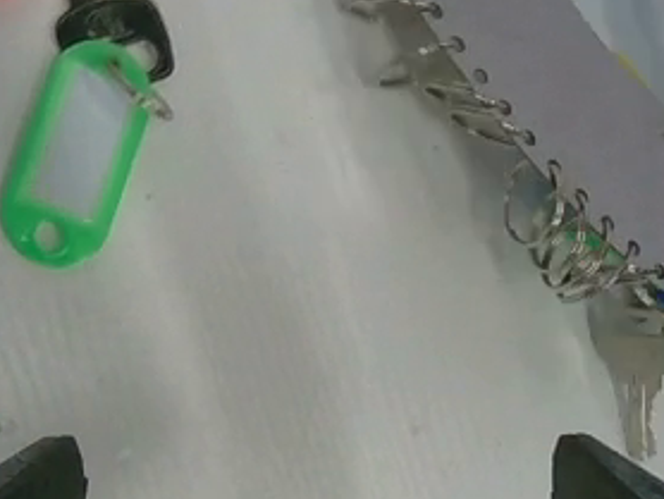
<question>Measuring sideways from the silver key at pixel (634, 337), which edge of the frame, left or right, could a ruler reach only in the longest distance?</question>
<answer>left</answer>
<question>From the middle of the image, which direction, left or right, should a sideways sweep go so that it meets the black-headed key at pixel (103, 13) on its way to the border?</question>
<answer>left</answer>
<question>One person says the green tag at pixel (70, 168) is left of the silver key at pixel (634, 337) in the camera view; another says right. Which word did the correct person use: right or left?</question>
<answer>left</answer>
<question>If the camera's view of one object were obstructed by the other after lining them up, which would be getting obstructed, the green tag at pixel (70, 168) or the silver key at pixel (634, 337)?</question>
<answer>the silver key</answer>
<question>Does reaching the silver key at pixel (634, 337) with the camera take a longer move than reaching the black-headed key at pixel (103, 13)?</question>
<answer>yes</answer>
